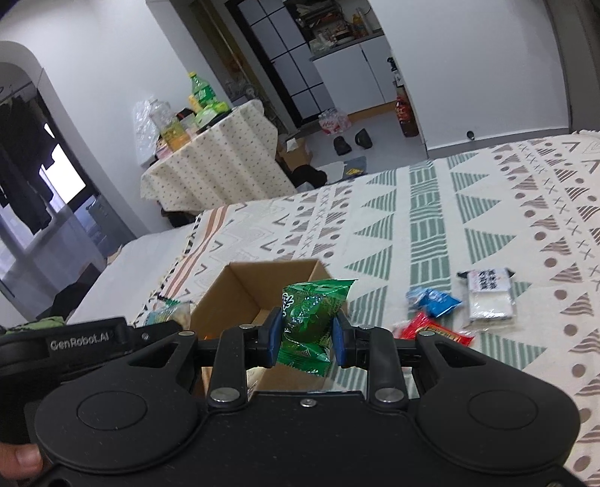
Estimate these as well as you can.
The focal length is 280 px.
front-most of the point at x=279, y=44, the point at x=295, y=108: the point at x=279, y=44
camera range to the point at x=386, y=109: 2.34m
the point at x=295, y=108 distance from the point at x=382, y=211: 3.14m
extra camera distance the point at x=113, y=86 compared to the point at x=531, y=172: 0.95m
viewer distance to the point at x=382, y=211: 0.49m
